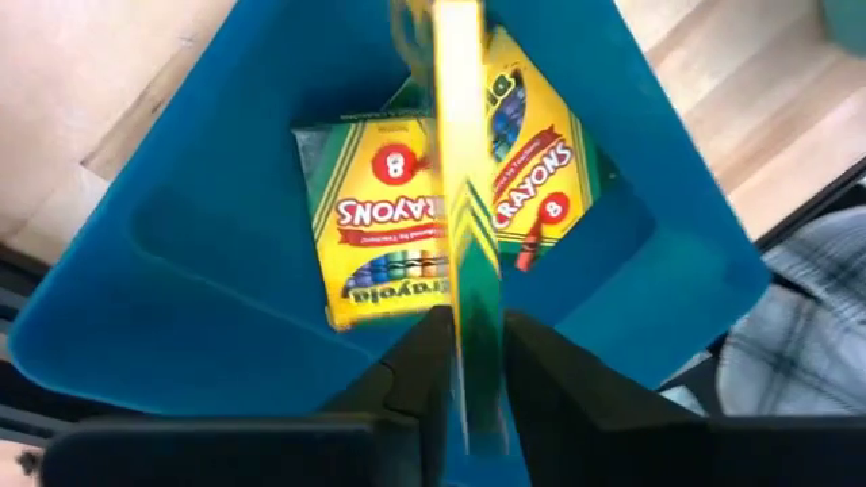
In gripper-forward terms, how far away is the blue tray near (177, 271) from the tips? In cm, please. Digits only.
7.6
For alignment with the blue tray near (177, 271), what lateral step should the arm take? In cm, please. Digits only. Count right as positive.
-12.2
